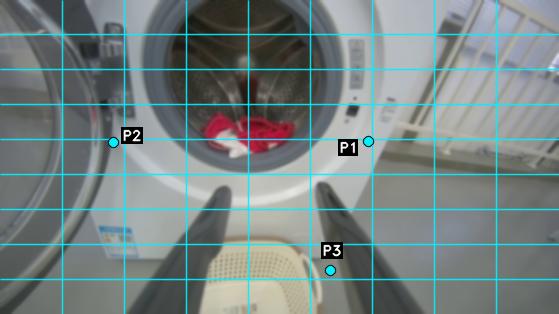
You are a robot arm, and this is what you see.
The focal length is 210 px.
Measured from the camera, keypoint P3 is 23.4in away.
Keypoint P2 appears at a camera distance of 13.5in.
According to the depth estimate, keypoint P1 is 16.3in from the camera.
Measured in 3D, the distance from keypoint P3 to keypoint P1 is 15.7in.
